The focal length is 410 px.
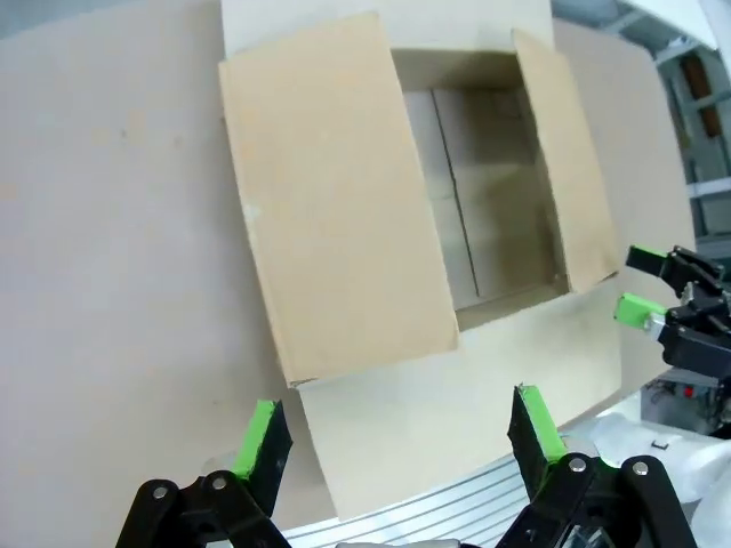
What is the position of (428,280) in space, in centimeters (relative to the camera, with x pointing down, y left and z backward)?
(0.0, -4.0, -26.3)

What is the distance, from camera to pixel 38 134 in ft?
1.011

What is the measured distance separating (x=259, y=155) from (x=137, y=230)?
0.162 m

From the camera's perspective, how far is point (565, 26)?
0.517 metres

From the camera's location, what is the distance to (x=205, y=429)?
14.18 inches

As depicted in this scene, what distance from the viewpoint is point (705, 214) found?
1705 millimetres

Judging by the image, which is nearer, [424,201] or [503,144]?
[424,201]

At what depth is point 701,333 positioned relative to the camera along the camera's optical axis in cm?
21.6

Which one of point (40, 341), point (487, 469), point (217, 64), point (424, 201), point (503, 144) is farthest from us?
point (487, 469)

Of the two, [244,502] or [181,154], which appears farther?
[181,154]

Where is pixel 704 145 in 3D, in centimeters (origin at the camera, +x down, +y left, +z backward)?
(-85.7, -215.6, -190.7)

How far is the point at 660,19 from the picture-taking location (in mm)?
639

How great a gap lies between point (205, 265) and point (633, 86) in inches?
28.58

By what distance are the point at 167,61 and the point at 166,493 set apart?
41.2 cm

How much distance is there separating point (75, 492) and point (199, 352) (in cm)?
21.5

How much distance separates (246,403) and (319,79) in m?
0.291

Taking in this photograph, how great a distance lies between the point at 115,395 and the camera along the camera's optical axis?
1.097ft

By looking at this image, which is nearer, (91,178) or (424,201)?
(424,201)

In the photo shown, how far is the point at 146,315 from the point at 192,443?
130 mm

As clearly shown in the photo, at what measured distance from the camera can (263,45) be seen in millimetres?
283

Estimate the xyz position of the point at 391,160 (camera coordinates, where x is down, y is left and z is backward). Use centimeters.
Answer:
(-7.7, -1.6, -26.0)

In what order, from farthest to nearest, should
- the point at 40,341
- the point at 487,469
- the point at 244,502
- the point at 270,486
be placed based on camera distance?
the point at 487,469 → the point at 40,341 → the point at 270,486 → the point at 244,502

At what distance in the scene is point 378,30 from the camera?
24.9cm
